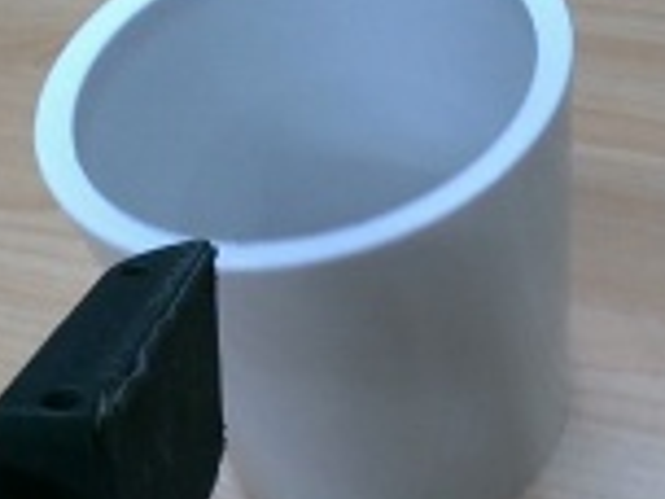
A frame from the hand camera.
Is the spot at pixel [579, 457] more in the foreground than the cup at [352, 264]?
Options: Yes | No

No

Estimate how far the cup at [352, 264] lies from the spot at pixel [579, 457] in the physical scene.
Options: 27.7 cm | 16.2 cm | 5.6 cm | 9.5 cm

9.5 cm

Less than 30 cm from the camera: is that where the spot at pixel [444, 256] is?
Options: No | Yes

Yes

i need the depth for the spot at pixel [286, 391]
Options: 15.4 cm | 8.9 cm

15.4 cm

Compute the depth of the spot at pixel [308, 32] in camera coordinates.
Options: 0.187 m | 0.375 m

0.187 m

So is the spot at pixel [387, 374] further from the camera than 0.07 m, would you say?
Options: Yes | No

Yes

